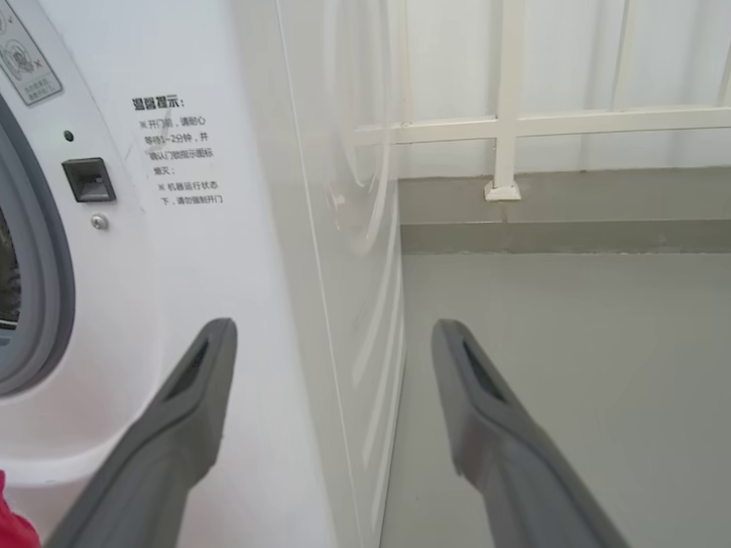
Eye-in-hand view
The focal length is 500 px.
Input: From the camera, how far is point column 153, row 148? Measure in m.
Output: 0.192 m.
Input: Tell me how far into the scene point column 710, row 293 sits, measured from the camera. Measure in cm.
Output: Around 88.1 cm.
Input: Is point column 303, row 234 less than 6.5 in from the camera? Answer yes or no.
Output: no
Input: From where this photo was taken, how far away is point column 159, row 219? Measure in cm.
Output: The camera is 20.9 cm from point column 159, row 219.
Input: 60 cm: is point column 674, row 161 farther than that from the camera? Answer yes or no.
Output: yes
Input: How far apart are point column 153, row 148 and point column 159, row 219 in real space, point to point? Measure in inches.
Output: Best guess: 1.3 in.
